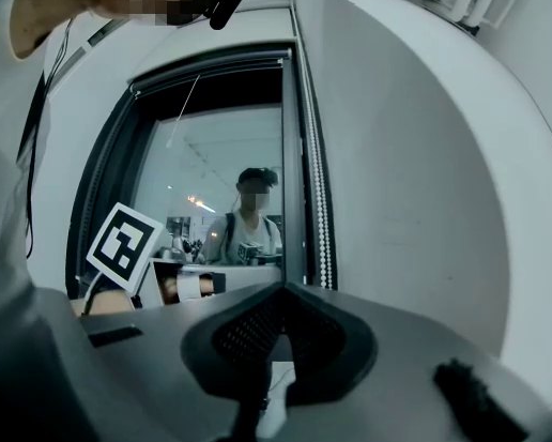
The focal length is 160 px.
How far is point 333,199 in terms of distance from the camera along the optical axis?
0.256m

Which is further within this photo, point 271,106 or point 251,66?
point 271,106

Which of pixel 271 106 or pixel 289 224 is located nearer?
pixel 289 224

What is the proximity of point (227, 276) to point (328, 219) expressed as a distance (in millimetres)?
181

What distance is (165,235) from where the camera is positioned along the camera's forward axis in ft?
0.424

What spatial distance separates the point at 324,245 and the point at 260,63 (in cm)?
59.9

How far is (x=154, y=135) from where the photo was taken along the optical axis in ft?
1.945

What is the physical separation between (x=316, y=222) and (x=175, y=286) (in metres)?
0.209

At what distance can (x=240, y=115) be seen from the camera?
0.567m

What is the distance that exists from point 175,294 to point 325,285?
203 mm

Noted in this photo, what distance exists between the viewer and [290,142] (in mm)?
329

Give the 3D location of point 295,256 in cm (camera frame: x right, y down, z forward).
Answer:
(3.6, 6.5, 29.2)

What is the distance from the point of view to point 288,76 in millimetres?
371

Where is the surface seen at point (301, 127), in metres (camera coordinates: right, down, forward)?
(0.056, -0.212, 0.329)

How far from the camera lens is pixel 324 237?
254 millimetres

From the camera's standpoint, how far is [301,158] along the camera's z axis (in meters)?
0.321

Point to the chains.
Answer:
[320, 207]

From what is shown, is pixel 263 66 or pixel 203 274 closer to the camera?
pixel 203 274
